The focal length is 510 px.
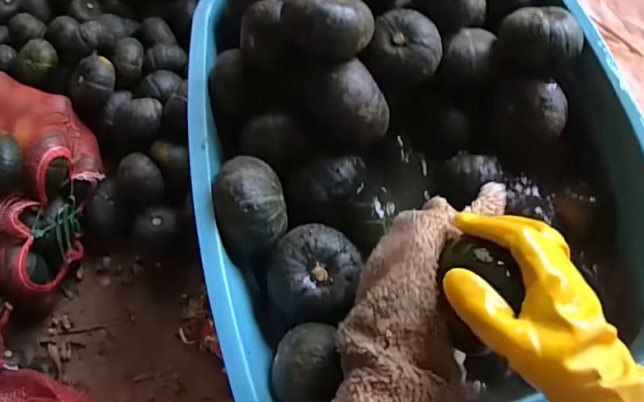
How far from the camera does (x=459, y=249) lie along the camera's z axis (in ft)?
1.15

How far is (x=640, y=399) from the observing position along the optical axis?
0.25 metres

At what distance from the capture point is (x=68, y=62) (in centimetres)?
84.3

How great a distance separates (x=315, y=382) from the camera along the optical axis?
43.2 centimetres

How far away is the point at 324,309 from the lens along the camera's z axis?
479 millimetres

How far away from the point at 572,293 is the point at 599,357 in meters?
0.05

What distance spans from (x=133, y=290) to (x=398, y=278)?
0.62 metres

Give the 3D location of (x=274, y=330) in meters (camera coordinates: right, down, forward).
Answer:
(-0.050, 0.129, 0.497)

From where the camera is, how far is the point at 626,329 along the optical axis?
45.4 centimetres

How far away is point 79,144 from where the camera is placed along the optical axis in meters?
0.80

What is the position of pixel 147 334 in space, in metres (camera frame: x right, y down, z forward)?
(-0.296, 0.217, 0.795)

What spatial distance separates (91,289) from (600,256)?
80.4cm

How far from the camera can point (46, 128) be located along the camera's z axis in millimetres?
770

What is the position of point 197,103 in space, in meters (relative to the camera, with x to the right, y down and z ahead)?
(-0.140, -0.108, 0.545)

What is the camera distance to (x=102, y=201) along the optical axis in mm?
833
